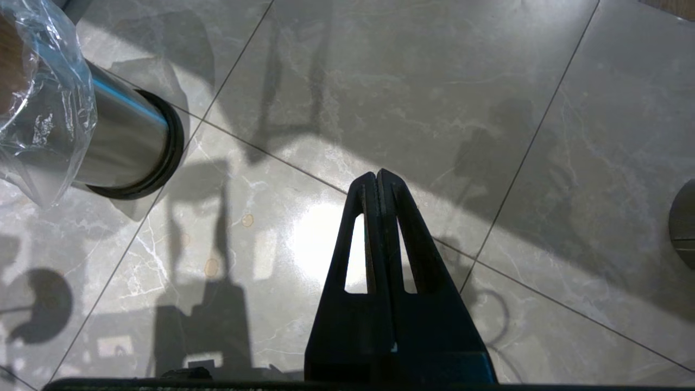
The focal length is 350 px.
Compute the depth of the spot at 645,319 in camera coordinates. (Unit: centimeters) The spot at 645,319 sits about 59.5 cm away.
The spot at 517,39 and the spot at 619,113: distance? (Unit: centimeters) It comes to 23.4 cm.
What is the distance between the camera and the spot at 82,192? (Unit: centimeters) Estimated at 69.8 cm.
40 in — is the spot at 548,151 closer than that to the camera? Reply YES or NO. YES
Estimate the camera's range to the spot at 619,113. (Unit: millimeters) Approximately 644 mm.
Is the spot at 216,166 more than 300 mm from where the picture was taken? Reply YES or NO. YES
